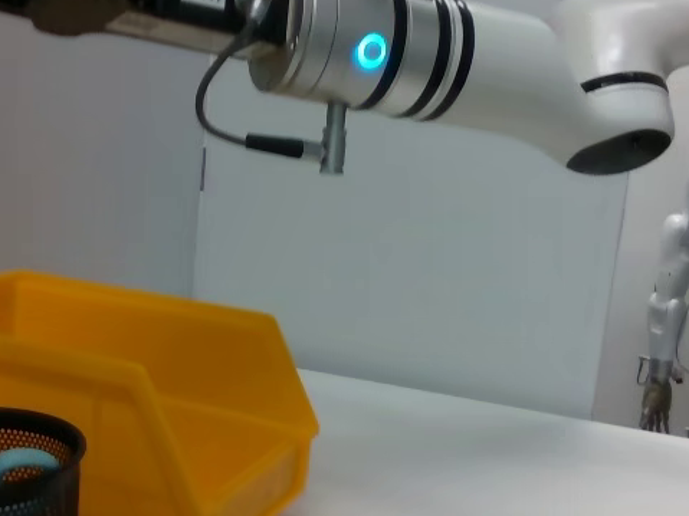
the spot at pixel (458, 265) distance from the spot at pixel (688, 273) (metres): 1.55
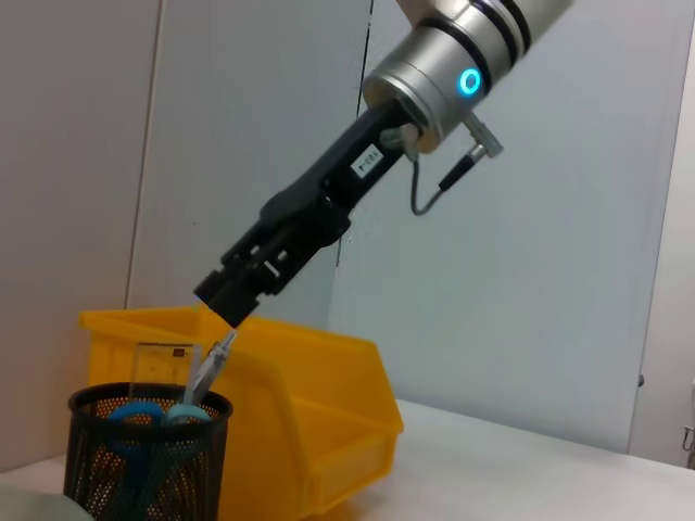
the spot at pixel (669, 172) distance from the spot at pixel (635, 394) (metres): 0.26
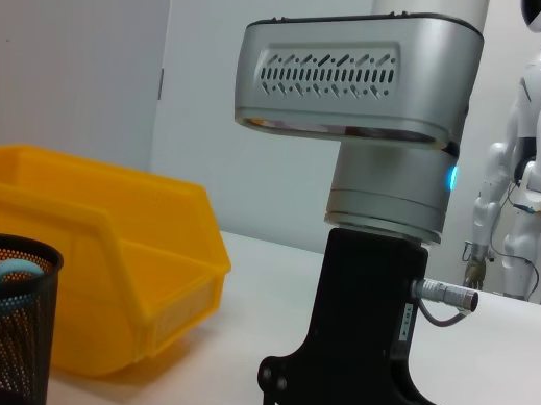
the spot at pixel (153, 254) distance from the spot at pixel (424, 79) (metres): 0.34
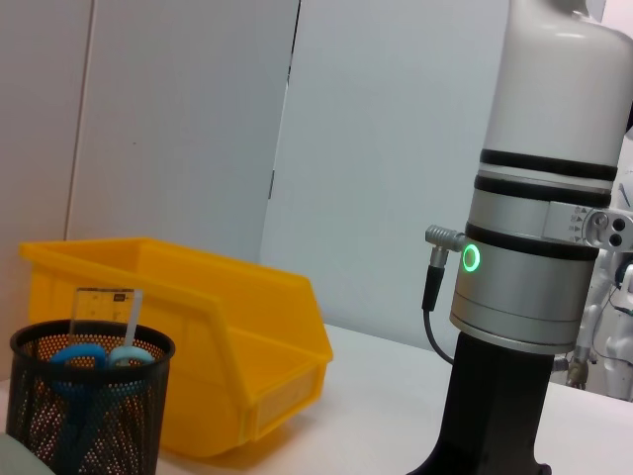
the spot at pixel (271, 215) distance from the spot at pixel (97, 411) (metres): 0.62
